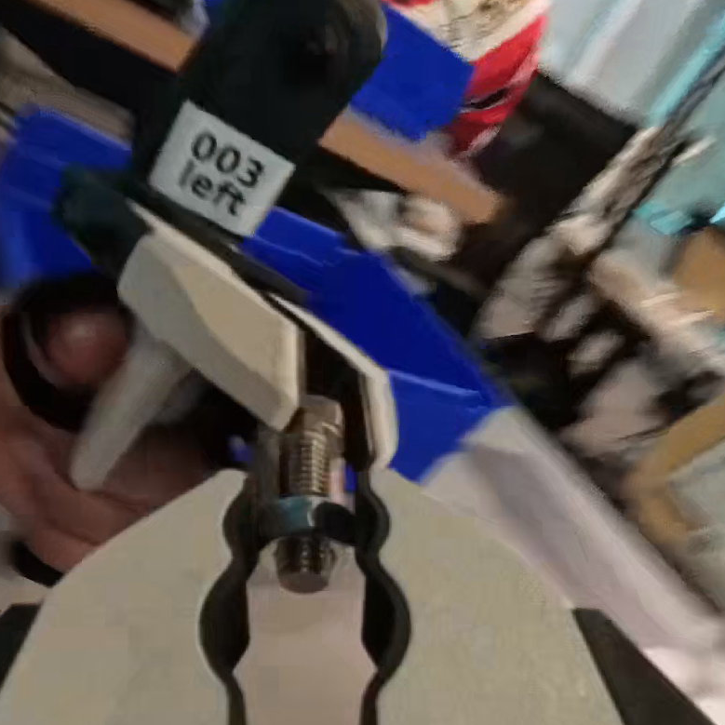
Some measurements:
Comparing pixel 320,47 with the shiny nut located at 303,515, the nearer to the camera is the shiny nut located at 303,515.
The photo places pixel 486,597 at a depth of 4 inches.
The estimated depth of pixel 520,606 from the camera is 4 inches.
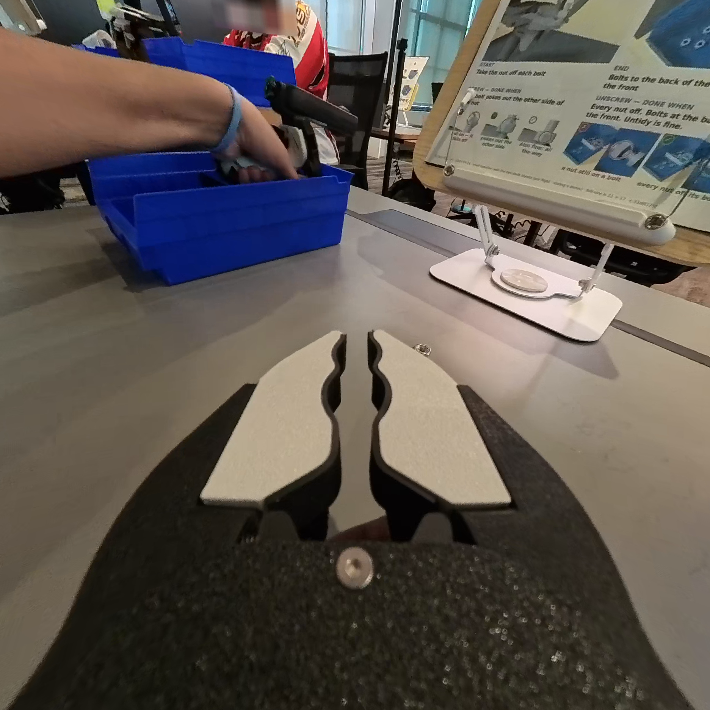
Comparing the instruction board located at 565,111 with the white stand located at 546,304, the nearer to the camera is the instruction board.
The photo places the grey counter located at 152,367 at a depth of 10 inches.
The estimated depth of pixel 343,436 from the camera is 9 inches.
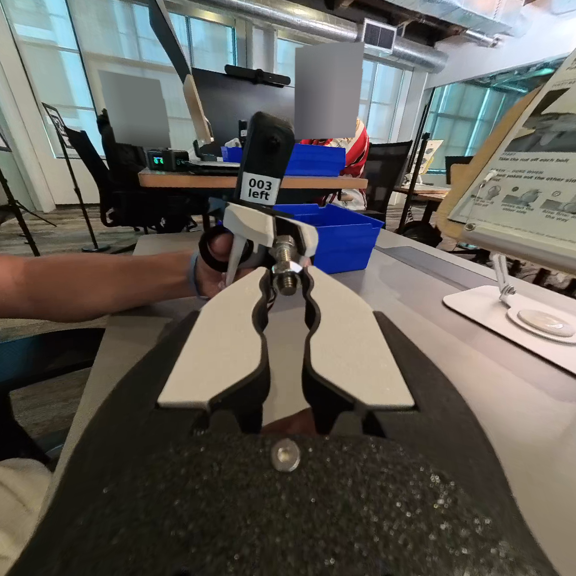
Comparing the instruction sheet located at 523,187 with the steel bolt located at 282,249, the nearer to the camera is the steel bolt.
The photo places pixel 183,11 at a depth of 138 inches.
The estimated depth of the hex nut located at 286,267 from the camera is 5 inches.
